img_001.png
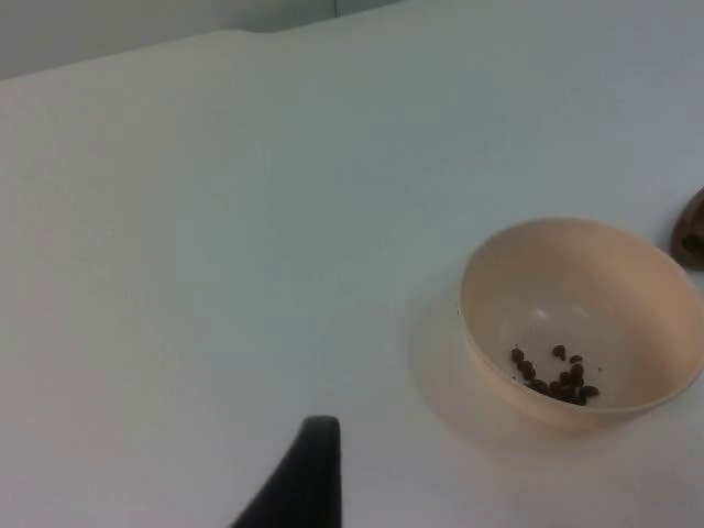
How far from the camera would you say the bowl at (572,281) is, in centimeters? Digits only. 47.0
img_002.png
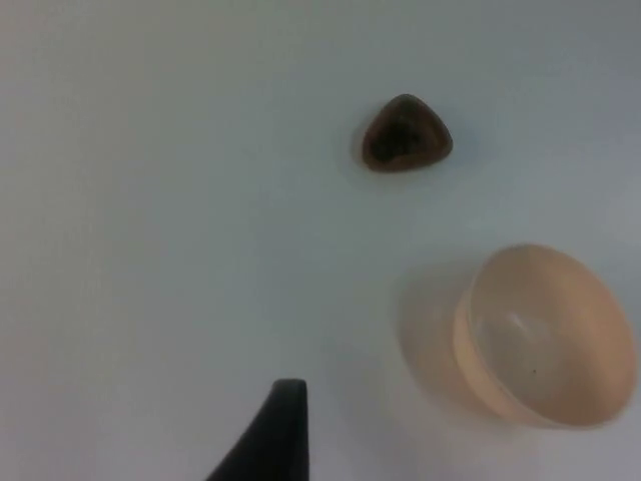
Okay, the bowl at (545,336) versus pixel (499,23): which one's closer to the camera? bowl at (545,336)
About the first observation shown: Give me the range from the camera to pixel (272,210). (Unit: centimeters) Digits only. 55.5
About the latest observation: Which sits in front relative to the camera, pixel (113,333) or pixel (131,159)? pixel (113,333)
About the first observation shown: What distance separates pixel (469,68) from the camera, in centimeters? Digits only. 68.6
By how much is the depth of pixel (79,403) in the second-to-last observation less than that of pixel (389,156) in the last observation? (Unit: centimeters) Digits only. 11.2
